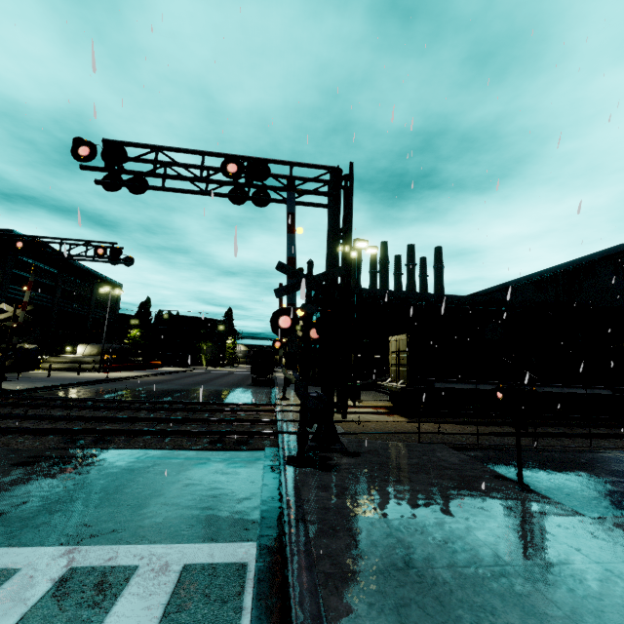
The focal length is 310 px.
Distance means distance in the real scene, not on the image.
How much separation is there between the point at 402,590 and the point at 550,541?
110 inches

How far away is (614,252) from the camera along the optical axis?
3203cm

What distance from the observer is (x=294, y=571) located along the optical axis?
3664mm

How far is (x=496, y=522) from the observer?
203 inches

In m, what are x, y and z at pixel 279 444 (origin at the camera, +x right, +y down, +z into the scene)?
(-0.97, 3.91, 9.24)

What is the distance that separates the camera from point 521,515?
5.43 meters

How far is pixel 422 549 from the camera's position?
4277mm

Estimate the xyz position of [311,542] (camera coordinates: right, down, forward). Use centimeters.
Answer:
(-1, 319, 432)

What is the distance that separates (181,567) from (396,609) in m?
2.73

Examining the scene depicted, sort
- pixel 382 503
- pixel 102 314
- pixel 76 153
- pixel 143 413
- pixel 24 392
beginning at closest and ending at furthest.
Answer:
pixel 382 503 < pixel 76 153 < pixel 143 413 < pixel 24 392 < pixel 102 314

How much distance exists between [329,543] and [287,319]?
4.76m

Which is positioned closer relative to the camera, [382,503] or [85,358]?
[382,503]

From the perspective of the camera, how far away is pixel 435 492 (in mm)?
6227

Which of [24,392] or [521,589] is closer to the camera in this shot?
[521,589]

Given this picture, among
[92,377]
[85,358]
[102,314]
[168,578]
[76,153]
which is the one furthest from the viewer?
[102,314]

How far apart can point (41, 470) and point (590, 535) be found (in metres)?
10.7

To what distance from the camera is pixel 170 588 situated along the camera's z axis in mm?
3707

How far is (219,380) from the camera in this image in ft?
121

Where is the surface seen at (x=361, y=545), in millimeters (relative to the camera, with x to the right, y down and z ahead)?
(679, 3219, 4301)

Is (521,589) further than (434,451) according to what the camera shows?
No

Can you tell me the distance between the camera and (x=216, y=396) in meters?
22.1

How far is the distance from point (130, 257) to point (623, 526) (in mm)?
22673

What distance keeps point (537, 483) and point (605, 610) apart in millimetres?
5316
